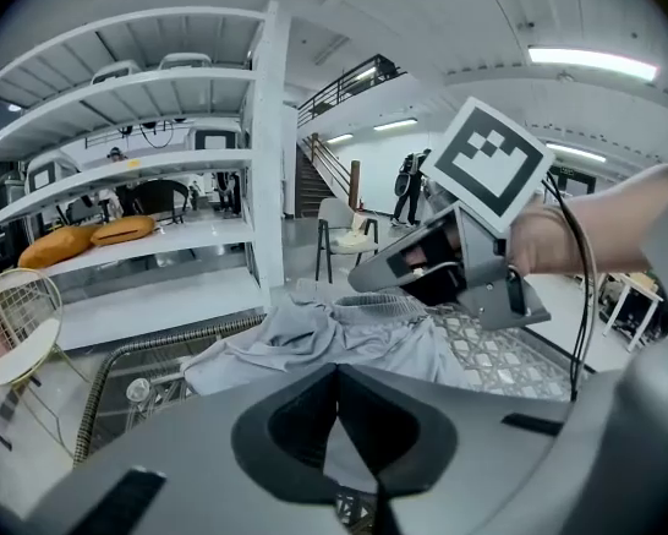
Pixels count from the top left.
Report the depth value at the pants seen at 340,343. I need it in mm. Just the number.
212
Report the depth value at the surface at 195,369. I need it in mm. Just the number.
149
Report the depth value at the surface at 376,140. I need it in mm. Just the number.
4171
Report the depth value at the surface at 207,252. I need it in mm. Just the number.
1453
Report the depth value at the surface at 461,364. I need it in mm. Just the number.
203
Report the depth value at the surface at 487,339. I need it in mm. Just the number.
240
